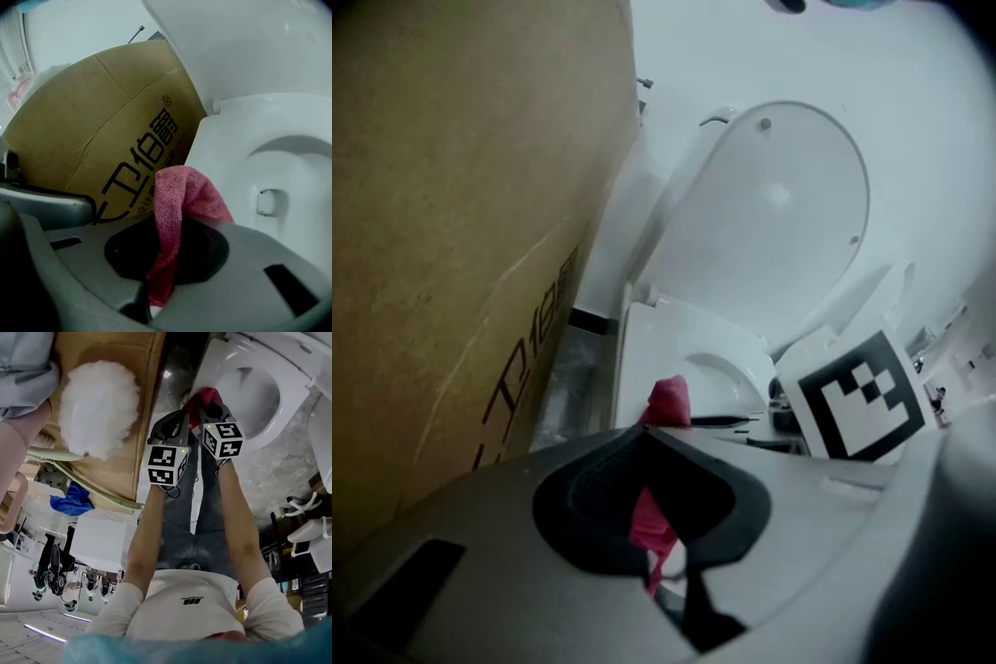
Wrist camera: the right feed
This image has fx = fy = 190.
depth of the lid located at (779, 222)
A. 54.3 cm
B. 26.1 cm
B.

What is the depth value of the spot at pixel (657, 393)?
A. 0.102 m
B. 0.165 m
B.

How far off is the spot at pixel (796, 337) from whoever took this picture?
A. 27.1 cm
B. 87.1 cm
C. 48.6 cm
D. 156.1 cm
B.

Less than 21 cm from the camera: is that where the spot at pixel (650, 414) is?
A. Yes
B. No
A.

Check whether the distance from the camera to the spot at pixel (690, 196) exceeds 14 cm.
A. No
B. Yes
B.

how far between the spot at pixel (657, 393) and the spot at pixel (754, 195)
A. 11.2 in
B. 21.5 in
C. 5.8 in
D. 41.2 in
A.

